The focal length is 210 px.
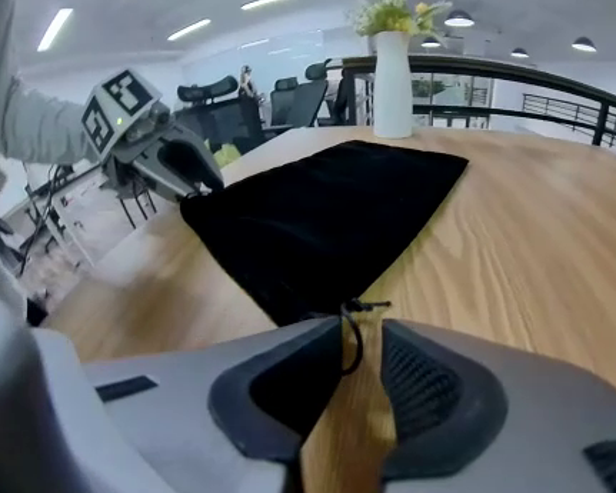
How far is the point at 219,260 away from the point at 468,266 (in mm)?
198

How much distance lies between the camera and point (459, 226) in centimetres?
16.3

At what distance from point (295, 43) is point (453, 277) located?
19.171 ft

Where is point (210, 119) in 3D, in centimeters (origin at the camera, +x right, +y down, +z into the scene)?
(-60.2, -70.6, 113.0)

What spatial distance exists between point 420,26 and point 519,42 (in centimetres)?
716.6

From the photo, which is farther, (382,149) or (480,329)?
(382,149)

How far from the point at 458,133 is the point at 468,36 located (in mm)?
6627

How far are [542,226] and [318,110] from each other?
1565mm

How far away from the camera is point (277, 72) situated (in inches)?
168.65

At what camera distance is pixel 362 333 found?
0.396 ft

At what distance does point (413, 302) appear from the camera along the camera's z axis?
121mm

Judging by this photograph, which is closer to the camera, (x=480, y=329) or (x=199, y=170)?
(x=480, y=329)

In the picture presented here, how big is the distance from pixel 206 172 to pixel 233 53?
6.17 meters

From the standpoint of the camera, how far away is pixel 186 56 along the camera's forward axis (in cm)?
422.8

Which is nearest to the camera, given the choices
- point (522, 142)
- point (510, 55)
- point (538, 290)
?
point (538, 290)

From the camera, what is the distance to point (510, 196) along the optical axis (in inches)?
6.99

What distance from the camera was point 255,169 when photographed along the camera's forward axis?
376mm

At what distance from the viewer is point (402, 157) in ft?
0.96

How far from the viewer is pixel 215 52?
4130 mm

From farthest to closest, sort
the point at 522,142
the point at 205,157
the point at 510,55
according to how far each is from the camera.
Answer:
the point at 510,55 → the point at 522,142 → the point at 205,157

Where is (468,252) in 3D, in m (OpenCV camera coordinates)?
(0.123, 0.008, 0.139)

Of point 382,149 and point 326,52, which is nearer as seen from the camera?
point 382,149

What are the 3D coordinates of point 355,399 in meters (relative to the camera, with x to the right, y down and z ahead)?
(0.018, 0.072, 0.091)
